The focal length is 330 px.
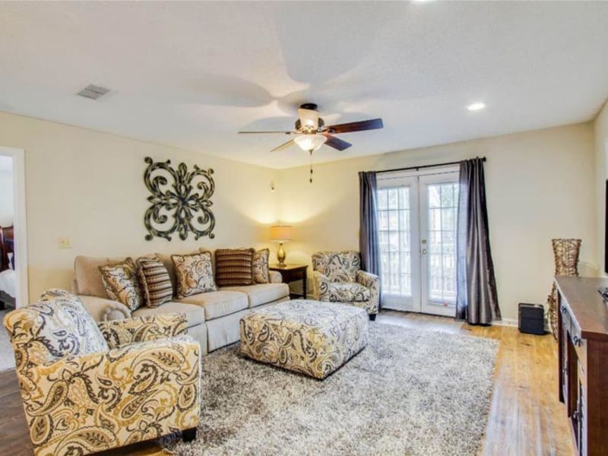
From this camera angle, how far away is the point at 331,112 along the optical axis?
3.18 meters

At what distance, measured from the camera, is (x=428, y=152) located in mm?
4730

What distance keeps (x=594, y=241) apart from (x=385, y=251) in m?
2.44

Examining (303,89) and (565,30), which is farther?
(303,89)

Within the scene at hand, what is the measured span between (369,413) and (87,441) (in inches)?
67.1

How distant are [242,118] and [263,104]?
0.49m

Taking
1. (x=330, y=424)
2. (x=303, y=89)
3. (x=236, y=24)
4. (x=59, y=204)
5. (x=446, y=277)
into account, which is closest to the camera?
(x=236, y=24)

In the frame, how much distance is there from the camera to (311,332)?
2.87 metres

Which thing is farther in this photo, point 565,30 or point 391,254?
point 391,254

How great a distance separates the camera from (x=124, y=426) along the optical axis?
187cm

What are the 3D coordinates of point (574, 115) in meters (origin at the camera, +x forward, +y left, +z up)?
(3.46, -2.80, 1.16)

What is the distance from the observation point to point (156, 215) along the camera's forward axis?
4.24 meters

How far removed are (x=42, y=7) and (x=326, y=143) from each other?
222cm

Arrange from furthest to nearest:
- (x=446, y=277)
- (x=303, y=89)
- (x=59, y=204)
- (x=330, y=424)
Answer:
(x=446, y=277), (x=59, y=204), (x=303, y=89), (x=330, y=424)

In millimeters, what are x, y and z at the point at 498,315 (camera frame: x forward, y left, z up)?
(4227, -2454, -1109)

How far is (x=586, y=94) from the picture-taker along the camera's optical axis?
2883 millimetres

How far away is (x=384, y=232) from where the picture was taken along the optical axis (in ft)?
16.9

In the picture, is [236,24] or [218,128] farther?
[218,128]

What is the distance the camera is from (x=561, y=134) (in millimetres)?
3836

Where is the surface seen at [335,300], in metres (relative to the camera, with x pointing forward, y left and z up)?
(4.45, -0.42, -0.96)

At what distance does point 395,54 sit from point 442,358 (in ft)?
8.83

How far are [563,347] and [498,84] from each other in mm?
1989

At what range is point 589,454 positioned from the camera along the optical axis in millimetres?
1296
